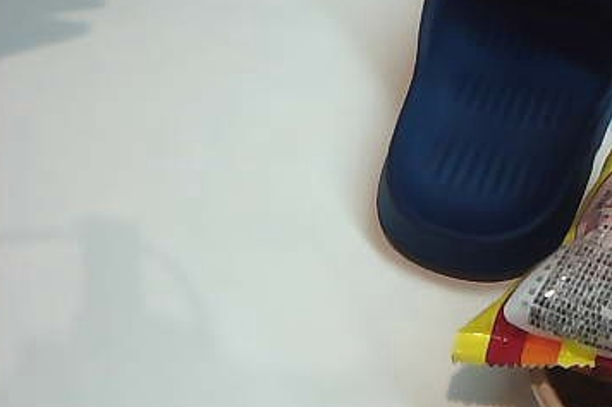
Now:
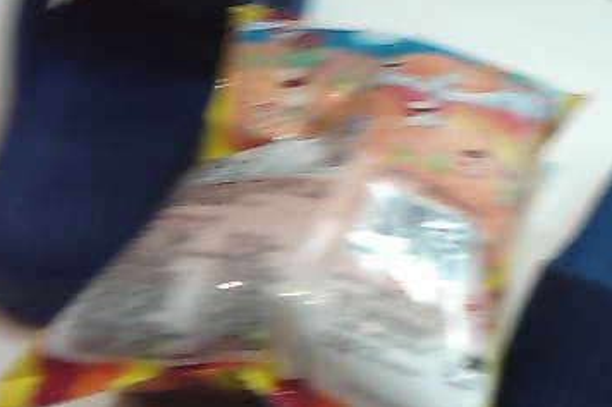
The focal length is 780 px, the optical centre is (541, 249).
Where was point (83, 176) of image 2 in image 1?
[477, 140]
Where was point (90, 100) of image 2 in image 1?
[482, 67]
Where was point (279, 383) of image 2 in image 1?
out of view
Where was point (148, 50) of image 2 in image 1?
[529, 25]
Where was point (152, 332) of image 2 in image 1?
[603, 325]
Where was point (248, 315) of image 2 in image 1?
out of view
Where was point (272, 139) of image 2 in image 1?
out of view
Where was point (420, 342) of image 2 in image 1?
out of view
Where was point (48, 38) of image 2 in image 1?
[456, 2]
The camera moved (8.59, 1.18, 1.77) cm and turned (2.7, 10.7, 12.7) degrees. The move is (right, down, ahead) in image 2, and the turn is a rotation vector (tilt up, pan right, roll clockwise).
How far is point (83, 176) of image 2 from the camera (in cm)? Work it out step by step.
In image 1: (477, 140)
Lens distortion: small
With the camera's turn undone = (477, 140) rotated by (-2.7, -10.7, -12.7) degrees = (309, 207)
Disparity in x = 309 − 83 = 226 px
Pixels from centre = 309 − 541 = -232 px
Depth = (focal length × move right − pixels from centre × move ahead) / disparity = (780 × 8.59 − (-232) × 1.77) / 226 = (6700.2 − (-410.64)) / 226 = 7110.84 / 226 = 31.5 cm
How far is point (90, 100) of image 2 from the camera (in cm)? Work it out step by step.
In image 1: (482, 67)
Lens distortion: small
With the camera's turn undone = (482, 67) rotated by (-2.7, -10.7, -12.7) degrees = (298, 133)
Disparity in x = 298 − 90 = 208 px
Pixels from centre = 298 − 541 = -243 px
Depth = (focal length × move right − pixels from centre × move ahead) / disparity = (780 × 8.59 − (-243) × 1.77) / 208 = (6700.2 − (-430.11)) / 208 = 7130.31 / 208 = 34.3 cm
